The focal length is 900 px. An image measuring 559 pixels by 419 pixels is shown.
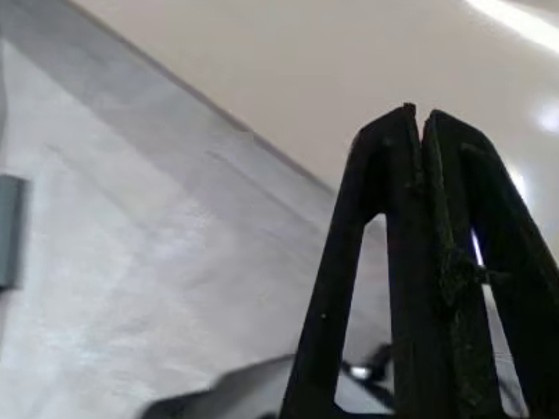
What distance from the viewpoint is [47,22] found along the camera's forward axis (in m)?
1.84

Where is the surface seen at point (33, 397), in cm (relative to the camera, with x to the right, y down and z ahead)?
(-42.8, 32.9, 162.3)

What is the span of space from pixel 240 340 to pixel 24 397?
468mm

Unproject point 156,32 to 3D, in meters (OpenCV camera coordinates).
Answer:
(-0.057, -0.083, 0.427)

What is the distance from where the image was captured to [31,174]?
176.2 centimetres

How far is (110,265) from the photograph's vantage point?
159.6cm

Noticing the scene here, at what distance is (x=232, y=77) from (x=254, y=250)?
3.445 ft

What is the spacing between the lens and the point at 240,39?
1.308 feet

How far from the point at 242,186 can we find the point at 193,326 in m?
0.24

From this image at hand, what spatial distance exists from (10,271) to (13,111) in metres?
0.34

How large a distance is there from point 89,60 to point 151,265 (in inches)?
17.98

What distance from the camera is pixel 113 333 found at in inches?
61.22

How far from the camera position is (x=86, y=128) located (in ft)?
5.61

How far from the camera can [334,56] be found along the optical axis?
1.213ft

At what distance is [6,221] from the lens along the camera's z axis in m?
1.73

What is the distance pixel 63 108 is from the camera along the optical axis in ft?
5.78

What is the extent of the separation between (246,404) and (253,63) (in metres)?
0.79

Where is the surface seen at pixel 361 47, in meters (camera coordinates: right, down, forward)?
(0.033, -0.066, 0.364)
